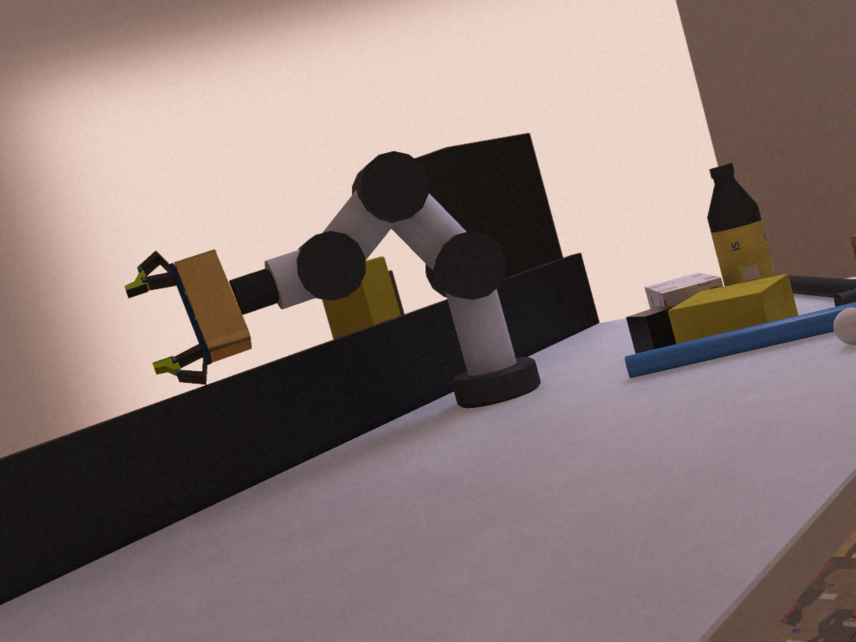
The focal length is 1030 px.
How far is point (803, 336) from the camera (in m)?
1.09
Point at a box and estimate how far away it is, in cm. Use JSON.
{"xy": [733, 308], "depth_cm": 116.9}
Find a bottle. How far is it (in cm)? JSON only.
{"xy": [737, 231], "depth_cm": 130.5}
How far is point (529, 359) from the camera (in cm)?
126.4
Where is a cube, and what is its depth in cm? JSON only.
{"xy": [651, 329], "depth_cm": 126.0}
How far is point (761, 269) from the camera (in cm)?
130.9
